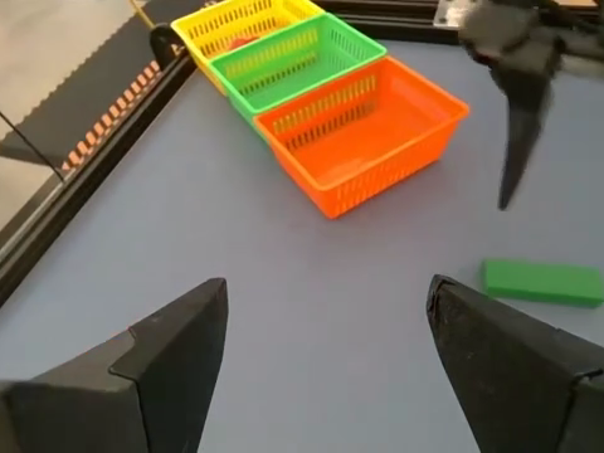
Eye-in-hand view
the green block at x=540, y=282 fingertip range - 239 mm
